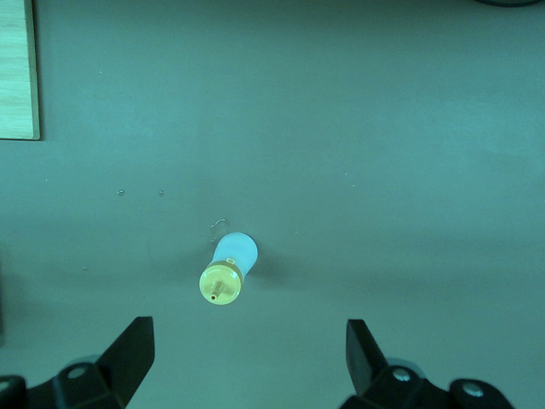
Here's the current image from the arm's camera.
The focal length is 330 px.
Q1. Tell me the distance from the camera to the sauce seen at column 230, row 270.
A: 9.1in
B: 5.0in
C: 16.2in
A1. C

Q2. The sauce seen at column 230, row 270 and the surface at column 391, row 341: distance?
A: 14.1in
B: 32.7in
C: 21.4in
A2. A

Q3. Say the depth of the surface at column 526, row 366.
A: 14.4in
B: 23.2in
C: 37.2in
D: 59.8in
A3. B

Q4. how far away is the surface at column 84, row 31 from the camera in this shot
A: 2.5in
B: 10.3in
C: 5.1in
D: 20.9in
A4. D

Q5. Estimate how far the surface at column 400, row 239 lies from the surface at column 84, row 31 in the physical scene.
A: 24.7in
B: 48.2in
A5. A

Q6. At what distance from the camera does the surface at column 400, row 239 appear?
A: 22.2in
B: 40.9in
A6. A

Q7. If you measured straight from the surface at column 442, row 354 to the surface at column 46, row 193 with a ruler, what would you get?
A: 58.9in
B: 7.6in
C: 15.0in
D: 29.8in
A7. D

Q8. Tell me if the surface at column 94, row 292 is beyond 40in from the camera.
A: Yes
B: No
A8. B

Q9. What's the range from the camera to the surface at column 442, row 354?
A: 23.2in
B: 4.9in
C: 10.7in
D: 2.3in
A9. A

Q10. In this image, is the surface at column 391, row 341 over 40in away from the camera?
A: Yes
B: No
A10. B

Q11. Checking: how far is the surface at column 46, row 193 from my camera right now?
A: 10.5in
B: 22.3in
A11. B

